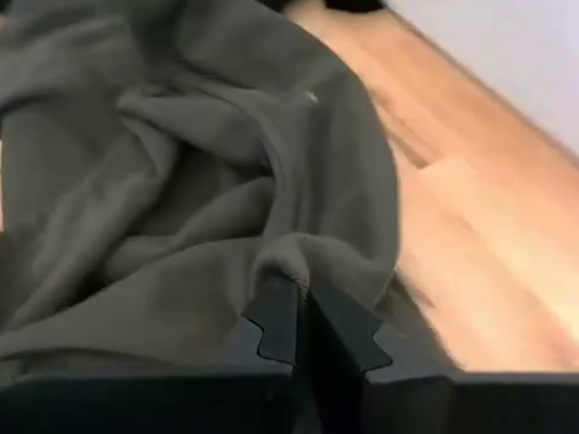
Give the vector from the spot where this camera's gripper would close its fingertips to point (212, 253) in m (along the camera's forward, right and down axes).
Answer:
(0.111, -0.047, 0.002)

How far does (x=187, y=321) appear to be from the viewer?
20.6 centimetres

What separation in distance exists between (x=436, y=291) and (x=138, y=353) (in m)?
0.19

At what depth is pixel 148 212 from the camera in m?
0.27

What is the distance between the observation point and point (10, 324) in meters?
0.23

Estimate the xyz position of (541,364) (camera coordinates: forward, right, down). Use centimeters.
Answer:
(23.7, 14.7, 8.7)

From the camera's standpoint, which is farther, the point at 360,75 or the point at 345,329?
the point at 360,75

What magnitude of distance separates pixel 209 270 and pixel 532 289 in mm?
205

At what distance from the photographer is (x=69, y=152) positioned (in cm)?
29.6

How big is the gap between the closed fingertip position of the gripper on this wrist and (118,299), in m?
0.14

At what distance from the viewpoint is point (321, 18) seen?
424 millimetres

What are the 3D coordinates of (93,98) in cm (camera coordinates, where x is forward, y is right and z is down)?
(30.1, -15.7, -9.5)

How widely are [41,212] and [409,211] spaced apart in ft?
0.89

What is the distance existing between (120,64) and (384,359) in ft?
1.05

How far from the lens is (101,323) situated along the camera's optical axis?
20.5 cm

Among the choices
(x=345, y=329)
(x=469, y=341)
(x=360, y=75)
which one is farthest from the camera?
(x=360, y=75)

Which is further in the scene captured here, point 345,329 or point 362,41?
point 362,41

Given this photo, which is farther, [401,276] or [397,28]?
[397,28]

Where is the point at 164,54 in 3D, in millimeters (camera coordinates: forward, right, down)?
(302, -99, -128)

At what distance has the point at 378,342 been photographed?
0.07 meters

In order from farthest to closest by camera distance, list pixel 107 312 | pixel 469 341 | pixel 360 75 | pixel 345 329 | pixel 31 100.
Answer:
pixel 360 75, pixel 31 100, pixel 469 341, pixel 107 312, pixel 345 329

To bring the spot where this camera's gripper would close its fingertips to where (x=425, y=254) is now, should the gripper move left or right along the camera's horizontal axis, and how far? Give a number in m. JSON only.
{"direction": "right", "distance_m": 0.090}

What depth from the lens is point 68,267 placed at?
0.24 m

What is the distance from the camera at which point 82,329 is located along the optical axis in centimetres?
20.3

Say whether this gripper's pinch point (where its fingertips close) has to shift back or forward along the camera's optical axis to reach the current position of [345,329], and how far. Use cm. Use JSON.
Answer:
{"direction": "back", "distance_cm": 3.8}

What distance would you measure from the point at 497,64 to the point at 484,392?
1.118ft

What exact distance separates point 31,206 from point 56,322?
11.4 cm
